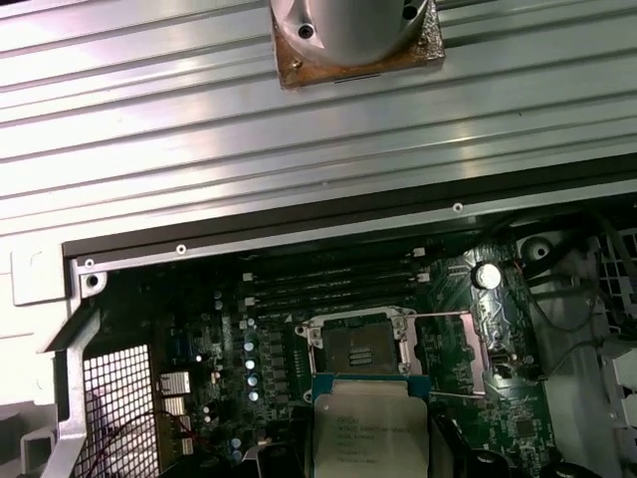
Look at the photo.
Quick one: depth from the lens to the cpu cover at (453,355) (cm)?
approx. 32.4cm
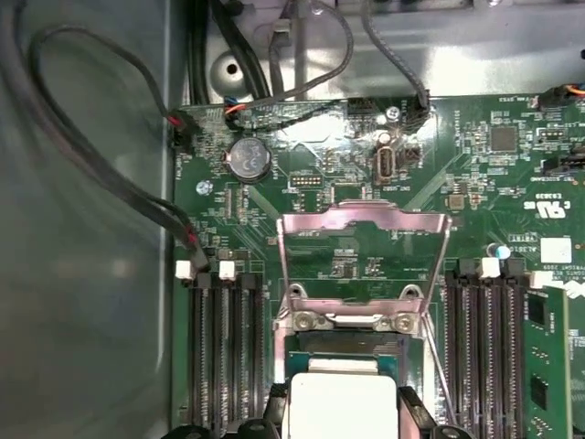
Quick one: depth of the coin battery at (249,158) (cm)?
approx. 17.8cm
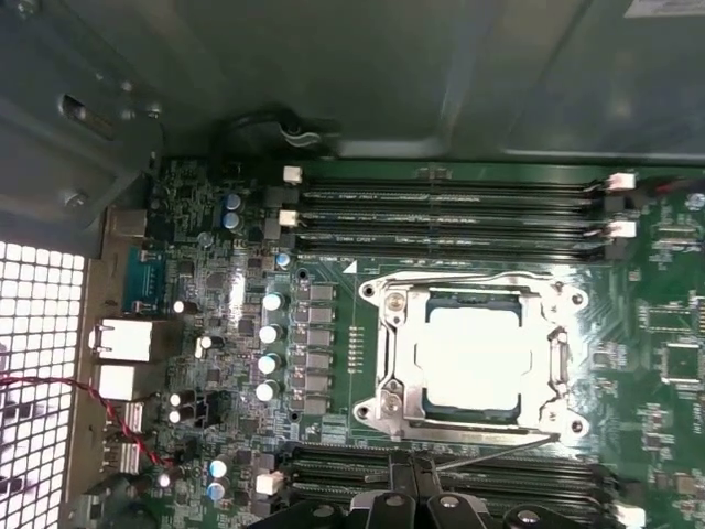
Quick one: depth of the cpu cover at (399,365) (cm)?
approx. 19.5cm
